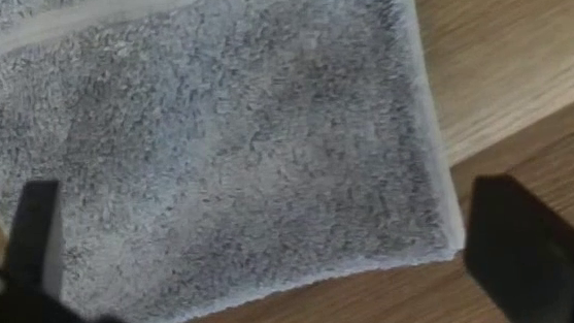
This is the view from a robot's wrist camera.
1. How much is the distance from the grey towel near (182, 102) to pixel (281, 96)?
3 cm.
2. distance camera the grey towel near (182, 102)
26 cm.
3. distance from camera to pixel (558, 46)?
31 cm.
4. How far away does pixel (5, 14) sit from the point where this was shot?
24 cm.
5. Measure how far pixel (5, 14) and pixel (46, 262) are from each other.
15 cm.
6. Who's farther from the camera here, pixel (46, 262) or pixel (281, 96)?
Pixel (281, 96).
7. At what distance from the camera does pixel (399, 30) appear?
26 cm.
